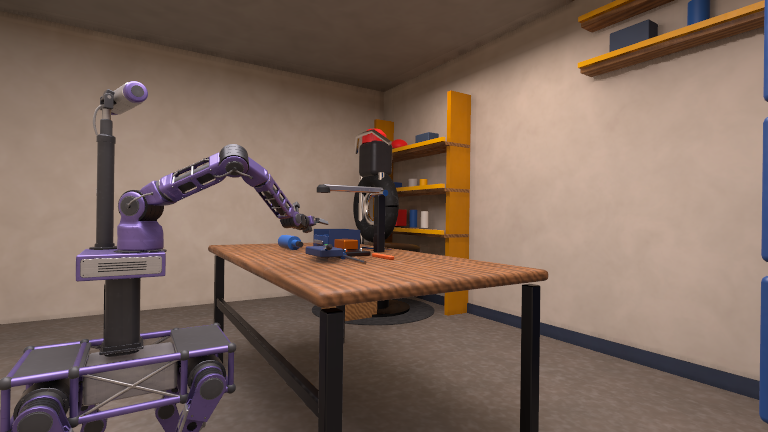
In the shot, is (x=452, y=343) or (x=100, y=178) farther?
(x=452, y=343)

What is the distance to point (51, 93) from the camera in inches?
155.11

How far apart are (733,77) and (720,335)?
1649 millimetres

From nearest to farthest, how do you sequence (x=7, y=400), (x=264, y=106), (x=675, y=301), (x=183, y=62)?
(x=7, y=400)
(x=675, y=301)
(x=183, y=62)
(x=264, y=106)

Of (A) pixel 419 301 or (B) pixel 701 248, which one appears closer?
(B) pixel 701 248

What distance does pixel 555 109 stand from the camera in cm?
357.1

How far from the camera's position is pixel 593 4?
3.29m

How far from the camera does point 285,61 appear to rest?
16.007 ft

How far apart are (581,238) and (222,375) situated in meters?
3.02

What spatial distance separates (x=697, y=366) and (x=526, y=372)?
5.761ft

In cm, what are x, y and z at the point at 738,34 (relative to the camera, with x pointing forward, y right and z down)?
(249.4, 223.1, -114.2)

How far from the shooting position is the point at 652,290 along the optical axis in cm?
288.9

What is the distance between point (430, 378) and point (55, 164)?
4.15 metres

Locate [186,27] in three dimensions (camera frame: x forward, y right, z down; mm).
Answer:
(4022, -2004, -1913)

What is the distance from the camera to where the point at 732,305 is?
2504mm

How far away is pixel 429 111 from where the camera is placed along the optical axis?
5.09 m

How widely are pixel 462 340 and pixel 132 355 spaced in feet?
8.75

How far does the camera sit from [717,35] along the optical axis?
252.0 cm

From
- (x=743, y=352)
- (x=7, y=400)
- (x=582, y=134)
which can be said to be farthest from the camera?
(x=582, y=134)

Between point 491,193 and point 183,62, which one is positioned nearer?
point 491,193

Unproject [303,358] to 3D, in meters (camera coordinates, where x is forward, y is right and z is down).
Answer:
(2.966, -0.602, 1.066)

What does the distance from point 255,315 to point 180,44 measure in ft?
10.22

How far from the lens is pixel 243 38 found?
4.26 meters
